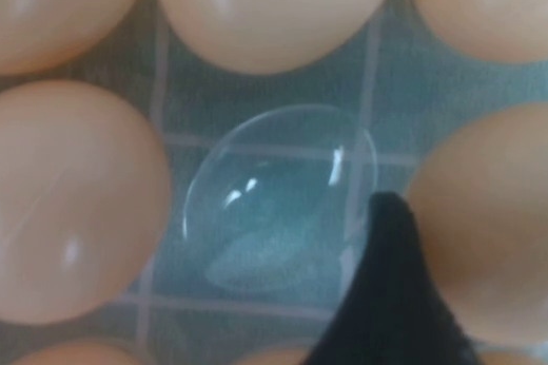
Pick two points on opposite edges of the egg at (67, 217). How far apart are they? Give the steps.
True span ≈ 4.5 cm
Edge pixels: (67, 81), (67, 319)
Span in the image = 319 - 81 = 238 px
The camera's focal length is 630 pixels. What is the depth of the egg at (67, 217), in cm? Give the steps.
Depth = focal length · true span / span in the image = 630 · 4.5 / 238 = 11.9 cm
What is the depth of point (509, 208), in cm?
11.1
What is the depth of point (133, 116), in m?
0.125
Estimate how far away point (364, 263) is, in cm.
8.8
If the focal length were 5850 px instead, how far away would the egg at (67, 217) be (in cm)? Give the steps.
Depth = focal length · true span / span in the image = 5850 · 4.5 / 238 = 110.6 cm
